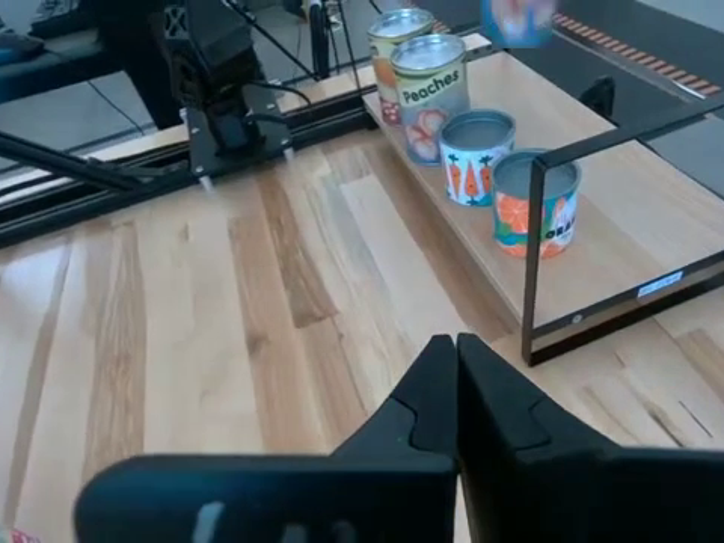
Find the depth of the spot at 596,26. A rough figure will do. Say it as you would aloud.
One hundred eleven inches
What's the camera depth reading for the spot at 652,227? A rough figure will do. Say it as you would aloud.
Fourteen inches
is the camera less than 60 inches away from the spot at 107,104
No
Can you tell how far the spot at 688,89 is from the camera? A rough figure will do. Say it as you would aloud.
Eighty-five inches
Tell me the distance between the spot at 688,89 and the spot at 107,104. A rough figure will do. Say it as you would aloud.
One hundred twenty-three inches
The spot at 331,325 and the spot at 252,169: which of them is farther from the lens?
The spot at 252,169
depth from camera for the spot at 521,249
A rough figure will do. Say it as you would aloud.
Fourteen inches
